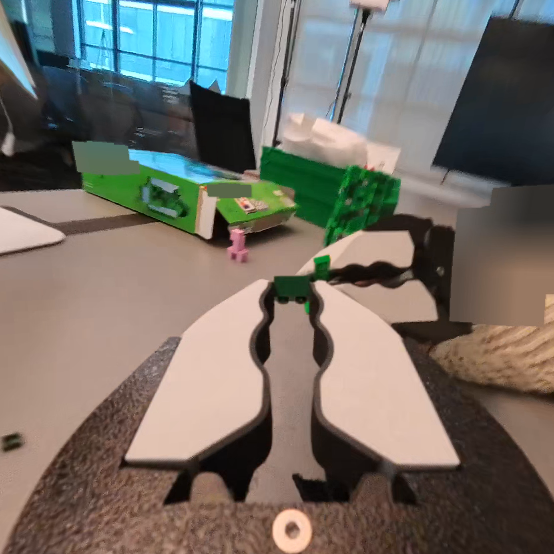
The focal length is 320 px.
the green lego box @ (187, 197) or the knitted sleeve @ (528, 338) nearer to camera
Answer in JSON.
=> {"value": "knitted sleeve"}
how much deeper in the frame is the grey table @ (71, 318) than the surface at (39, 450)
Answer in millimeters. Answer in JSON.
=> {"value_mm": 104}
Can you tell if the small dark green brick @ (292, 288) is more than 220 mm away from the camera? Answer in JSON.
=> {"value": false}
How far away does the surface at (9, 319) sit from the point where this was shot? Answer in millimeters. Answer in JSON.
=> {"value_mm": 247}
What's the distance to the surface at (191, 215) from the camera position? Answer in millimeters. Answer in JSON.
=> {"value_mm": 498}
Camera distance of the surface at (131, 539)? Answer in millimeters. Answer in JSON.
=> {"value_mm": 45}
